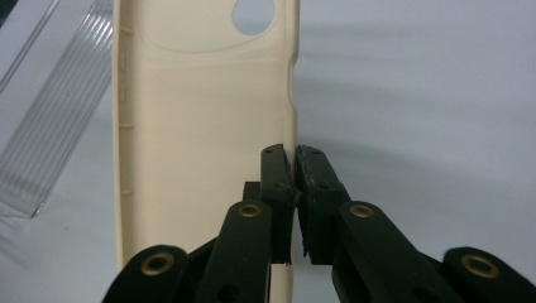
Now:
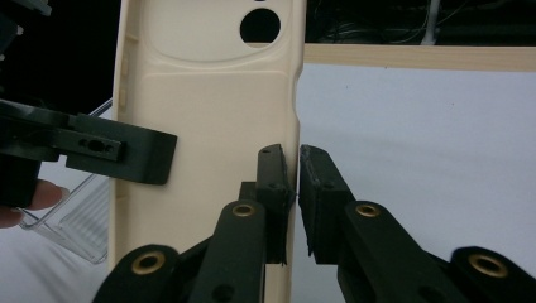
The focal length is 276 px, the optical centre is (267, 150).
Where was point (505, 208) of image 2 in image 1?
[420, 93]
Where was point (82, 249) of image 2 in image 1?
[15, 206]
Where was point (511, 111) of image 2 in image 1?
out of view
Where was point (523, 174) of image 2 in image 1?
[446, 49]
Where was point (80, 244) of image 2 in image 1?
[11, 202]
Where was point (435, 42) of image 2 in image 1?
out of view
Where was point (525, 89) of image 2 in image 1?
out of view
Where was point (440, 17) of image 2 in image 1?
out of view
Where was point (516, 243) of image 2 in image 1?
[423, 129]
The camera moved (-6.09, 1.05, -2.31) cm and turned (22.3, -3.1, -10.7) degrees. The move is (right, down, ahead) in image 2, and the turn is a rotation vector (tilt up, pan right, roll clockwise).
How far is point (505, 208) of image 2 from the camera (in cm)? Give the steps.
In image 1: (420, 93)
Lens distortion: small
Without the rotation = (420, 93) rotated by (-22.3, 3.1, 10.7) degrees = (441, 234)
Shift in x = 441 − 505 = -64 px
Pixels from centre = 441 − 267 = 174 px
Depth = (focal length × move right − pixels from centre × move ahead) / shift = (276 × (-6.09) − 174 × (-2.31)) / (-64) = (-1680.84 − (-401.94)) / (-64) = -1278.9 / (-64) = 20.0 cm
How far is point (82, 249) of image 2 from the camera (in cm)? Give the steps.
In image 1: (15, 206)
Lens distortion: small
Without the rotation = (15, 206) rotated by (-22.3, 3.1, 10.7) degrees = (-6, 272)
Shift in x = -6 − 82 = -88 px
Pixels from centre = -6 − 267 = -273 px
Depth = (focal length × move right − pixels from centre × move ahead) / shift = (276 × (-6.09) − (-273) × (-2.31)) / (-88) = (-1680.84 − 630.63) / (-88) = -2311.47 / (-88) = 26.3 cm
